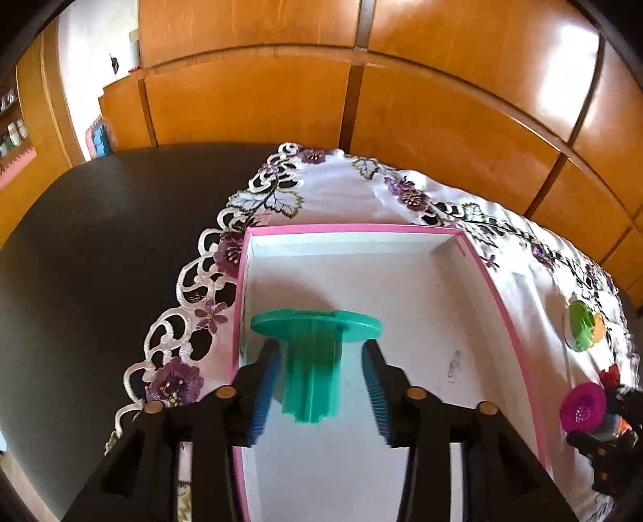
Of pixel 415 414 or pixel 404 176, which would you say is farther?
pixel 404 176

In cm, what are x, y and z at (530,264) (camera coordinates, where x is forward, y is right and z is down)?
(23.2, 27.3, -2.1)

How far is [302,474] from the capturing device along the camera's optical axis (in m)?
0.108

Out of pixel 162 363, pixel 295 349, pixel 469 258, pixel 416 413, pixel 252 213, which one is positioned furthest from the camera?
pixel 252 213

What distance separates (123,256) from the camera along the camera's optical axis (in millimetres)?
192

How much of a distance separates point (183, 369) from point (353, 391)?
112 mm

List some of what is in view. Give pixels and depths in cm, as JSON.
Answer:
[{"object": "pink-rimmed box", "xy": [345, 229], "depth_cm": 18.5}]

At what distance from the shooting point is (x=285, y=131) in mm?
336

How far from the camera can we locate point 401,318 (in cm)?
17.0

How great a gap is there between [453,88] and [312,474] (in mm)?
434

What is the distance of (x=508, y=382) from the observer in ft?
0.427

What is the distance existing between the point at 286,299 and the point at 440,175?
336mm

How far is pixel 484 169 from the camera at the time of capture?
309 mm

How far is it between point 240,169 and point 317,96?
15.5 cm

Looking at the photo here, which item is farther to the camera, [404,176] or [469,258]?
[404,176]

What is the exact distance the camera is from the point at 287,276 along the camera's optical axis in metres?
0.182

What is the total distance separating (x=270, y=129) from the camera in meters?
0.334

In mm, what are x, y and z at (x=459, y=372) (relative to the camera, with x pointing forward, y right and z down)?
(147, 100, 65)
